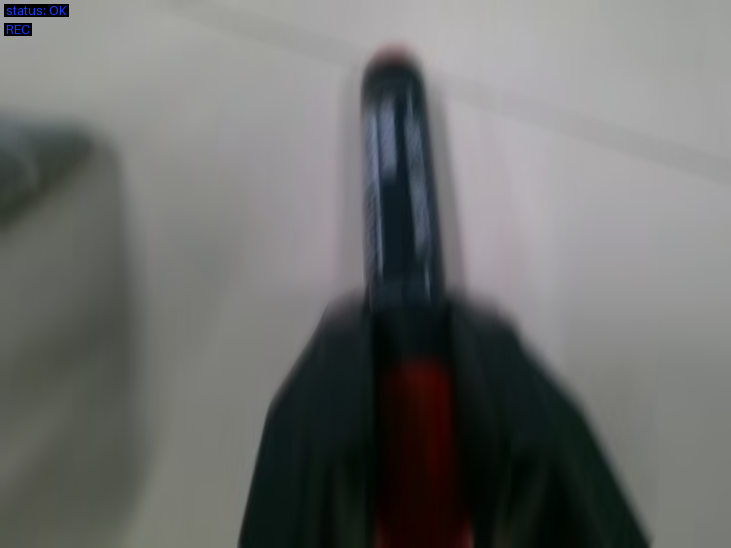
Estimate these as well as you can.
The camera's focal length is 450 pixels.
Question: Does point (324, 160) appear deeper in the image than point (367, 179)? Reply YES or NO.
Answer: YES.

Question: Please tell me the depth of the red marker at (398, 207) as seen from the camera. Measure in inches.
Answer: It's 4.0 inches away.

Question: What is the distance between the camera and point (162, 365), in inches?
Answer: Approximately 4.1 inches.

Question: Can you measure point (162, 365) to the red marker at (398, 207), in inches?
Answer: Around 2.6 inches, point to point.

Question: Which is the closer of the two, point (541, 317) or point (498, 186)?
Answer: Point (541, 317) is closest.

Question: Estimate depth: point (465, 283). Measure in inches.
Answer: That's 4.5 inches.

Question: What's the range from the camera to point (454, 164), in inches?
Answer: Point (454, 164) sits about 5.3 inches away.

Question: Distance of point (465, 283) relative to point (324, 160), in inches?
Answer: Close to 2.3 inches.

